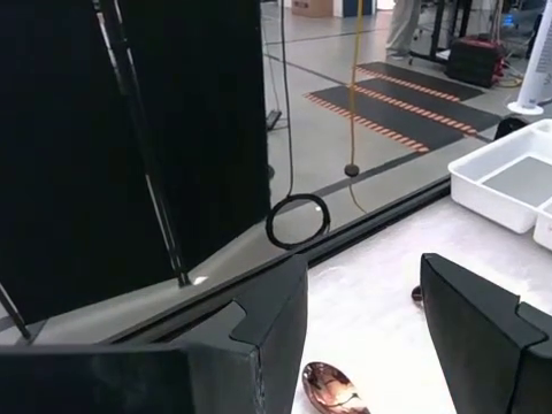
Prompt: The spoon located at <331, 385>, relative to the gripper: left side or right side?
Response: Left.

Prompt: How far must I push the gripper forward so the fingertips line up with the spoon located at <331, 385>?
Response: 0.116m.

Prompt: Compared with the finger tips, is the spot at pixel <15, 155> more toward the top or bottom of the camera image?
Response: Top.

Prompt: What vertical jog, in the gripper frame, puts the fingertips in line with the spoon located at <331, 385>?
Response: Down 0.159m.

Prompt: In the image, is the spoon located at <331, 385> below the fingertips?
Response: Yes.

